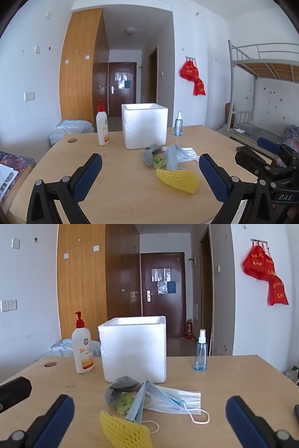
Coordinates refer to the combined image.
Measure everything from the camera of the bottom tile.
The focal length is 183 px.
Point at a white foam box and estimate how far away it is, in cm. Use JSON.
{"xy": [134, 348], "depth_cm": 45.6}
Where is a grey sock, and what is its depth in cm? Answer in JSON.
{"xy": [120, 386], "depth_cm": 36.5}
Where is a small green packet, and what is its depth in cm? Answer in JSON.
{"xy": [124, 402], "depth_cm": 36.8}
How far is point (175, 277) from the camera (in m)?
3.98
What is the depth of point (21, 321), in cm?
124.4
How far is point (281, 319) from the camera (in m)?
1.53
